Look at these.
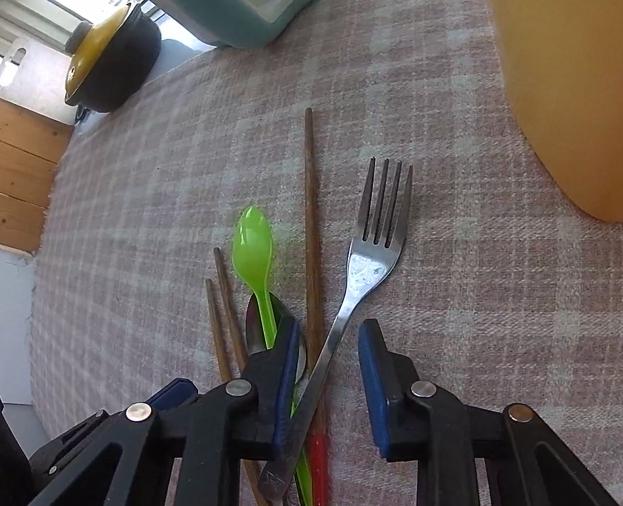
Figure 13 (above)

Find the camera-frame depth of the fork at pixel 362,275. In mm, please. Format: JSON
{"estimate_mm": 147}
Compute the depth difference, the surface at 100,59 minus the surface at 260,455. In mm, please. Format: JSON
{"estimate_mm": 206}
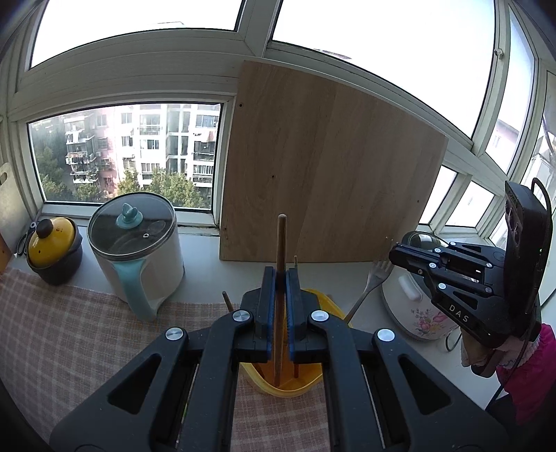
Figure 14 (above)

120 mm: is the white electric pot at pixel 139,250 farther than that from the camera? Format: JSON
{"estimate": true}
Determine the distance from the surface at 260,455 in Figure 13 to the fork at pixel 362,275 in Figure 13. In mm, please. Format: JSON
{"estimate_mm": 95}
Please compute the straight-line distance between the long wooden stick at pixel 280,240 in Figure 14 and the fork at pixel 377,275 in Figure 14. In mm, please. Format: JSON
{"estimate_mm": 152}
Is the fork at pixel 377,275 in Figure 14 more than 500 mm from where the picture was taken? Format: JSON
{"estimate": false}
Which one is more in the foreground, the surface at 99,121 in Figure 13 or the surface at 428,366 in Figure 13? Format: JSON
{"estimate": "surface at 428,366 in Figure 13"}
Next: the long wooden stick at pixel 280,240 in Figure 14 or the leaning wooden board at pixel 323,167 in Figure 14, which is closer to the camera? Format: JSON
{"estimate": "long wooden stick"}
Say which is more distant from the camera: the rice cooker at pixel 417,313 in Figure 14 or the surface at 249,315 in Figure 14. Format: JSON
{"estimate": "rice cooker at pixel 417,313 in Figure 14"}
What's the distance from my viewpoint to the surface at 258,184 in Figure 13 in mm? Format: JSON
{"estimate_mm": 193}
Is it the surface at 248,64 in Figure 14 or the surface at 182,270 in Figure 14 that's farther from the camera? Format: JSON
{"estimate": "surface at 182,270 in Figure 14"}
